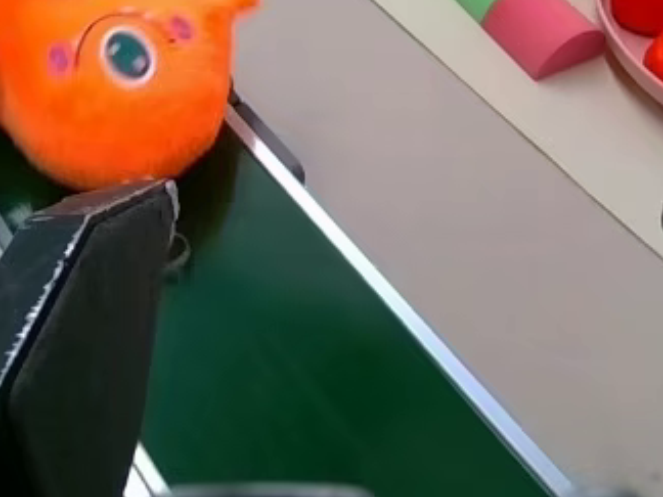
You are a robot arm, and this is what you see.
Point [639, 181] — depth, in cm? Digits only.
36.4
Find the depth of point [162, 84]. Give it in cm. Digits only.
24.8
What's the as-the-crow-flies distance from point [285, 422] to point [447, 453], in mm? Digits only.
42
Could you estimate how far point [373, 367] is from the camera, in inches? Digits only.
8.9
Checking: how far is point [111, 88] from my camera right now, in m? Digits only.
0.243
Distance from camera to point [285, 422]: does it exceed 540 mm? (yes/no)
no
